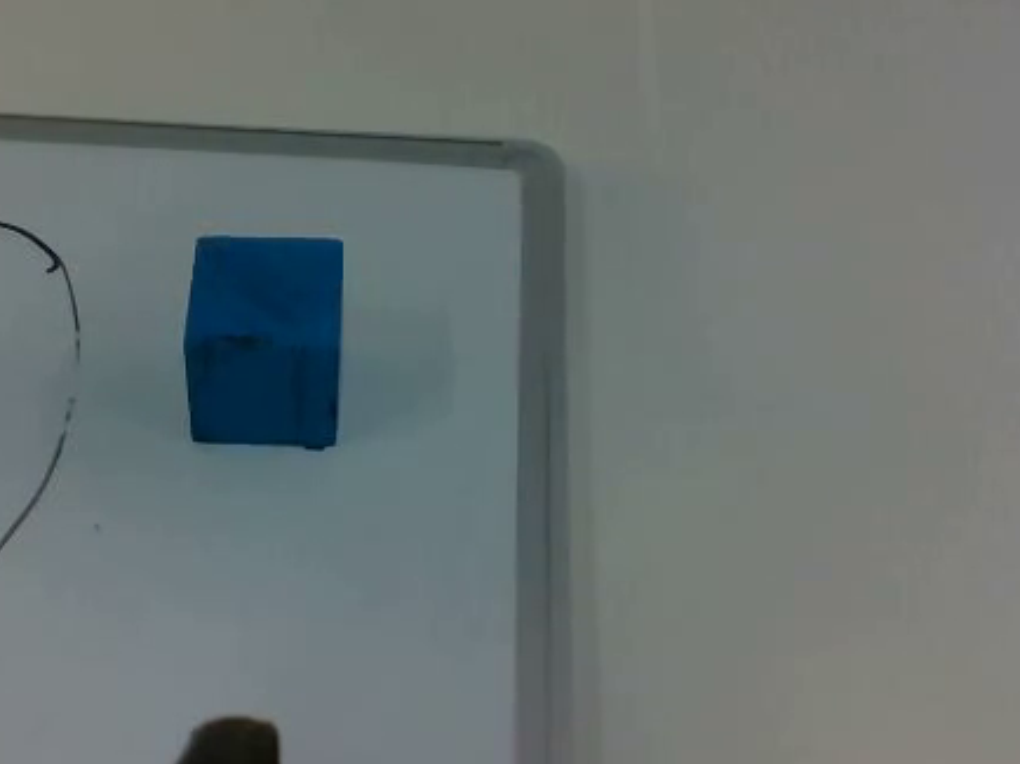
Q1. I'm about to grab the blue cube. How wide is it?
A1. 4.9 centimetres

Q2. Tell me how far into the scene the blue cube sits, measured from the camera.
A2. 44.8 centimetres

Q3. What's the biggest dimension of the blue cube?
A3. 6.9 centimetres

